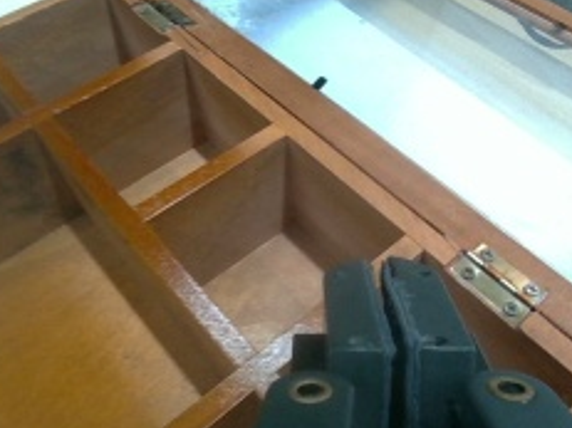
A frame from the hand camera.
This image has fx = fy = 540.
[request] Please tell me the depth of the brass hinge at (494, 280) as seen from the camera. Answer in centimetres. Reply in plain English.
[reply] The brass hinge at (494, 280) is at a depth of 15.1 centimetres.
[request] How long is the brass hinge at (494, 280) physically in centimetres? Reply in plain English.
[reply] The estimated length of the brass hinge at (494, 280) is 2.4 centimetres.
[request] Guess how far the wooden box is from the lens. Answer in centimetres. Reply in plain English.
[reply] The z-distance from the camera to the wooden box is 16.8 centimetres.
